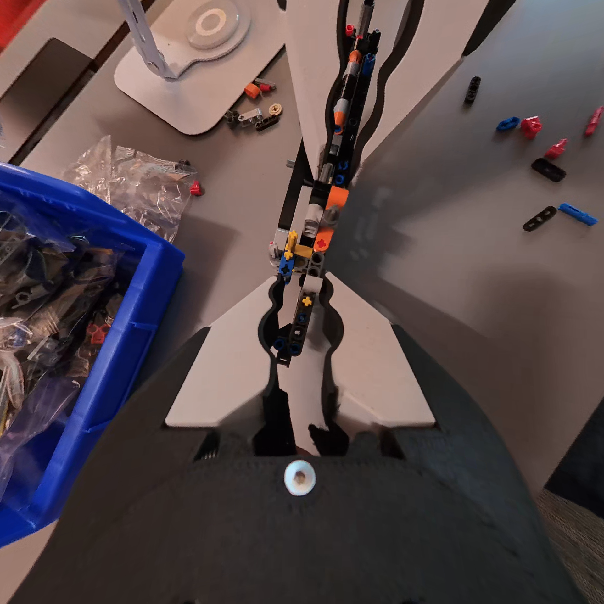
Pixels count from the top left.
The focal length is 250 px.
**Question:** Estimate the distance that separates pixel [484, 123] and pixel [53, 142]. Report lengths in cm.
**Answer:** 45.8 centimeters

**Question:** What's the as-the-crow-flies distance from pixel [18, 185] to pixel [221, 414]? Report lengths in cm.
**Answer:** 22.7 centimeters

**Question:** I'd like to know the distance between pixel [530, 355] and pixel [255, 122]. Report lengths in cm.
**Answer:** 30.6 centimeters

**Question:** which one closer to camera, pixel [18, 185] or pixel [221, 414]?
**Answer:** pixel [221, 414]

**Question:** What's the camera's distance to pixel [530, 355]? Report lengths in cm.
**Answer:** 17.5 centimeters

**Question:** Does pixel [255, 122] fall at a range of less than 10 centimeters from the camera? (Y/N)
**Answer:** N

